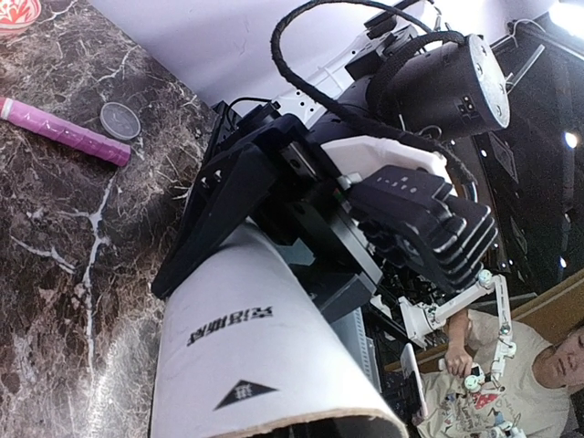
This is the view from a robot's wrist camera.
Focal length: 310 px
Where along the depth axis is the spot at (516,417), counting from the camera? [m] approx. 0.599 meters
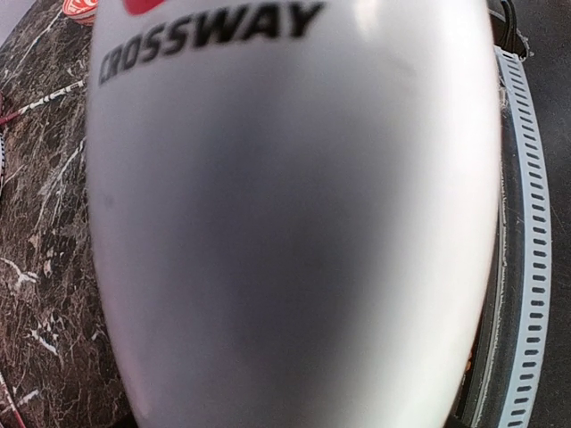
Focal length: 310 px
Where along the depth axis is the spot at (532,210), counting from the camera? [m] approx. 0.213 meters
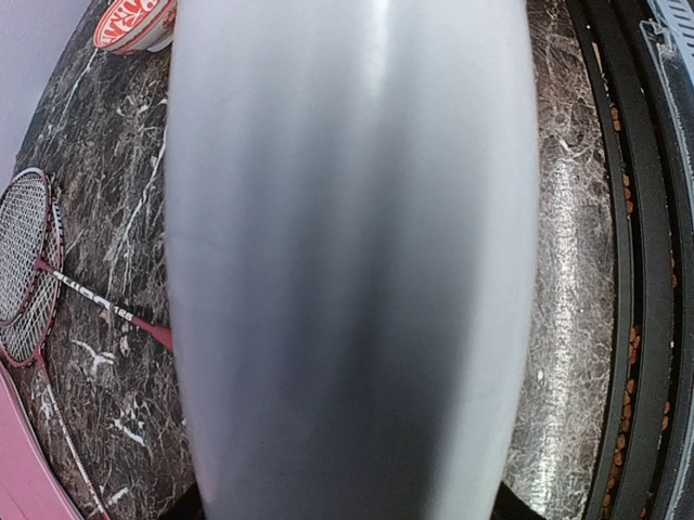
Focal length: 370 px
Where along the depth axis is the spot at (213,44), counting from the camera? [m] approx. 0.044 meters
